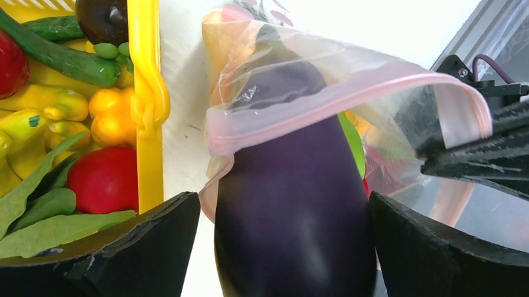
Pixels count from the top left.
**What is the projected distance from the fingertips to the red pepper near column 14, row 64 along the approach direction? Tell me briefly.**
162 millimetres.

**Estimate the left/right move needed to align the gripper with the bag near column 430, row 111. Tell me briefly.**
Approximately 55 millimetres right.

**How much lateral travel brings the tool tip in line with the green cucumber near column 79, row 64? Tell me briefly.**
That's 193 millimetres left.

**The red pepper near column 14, row 64, left or right of the fingertips, and how much? Tell me briefly.**
254 millimetres left, approximately.

**How far away along the pointing direction is the green cucumber near column 79, row 64 from the gripper fingertips? Tell me briefly.**
Approximately 163 millimetres.

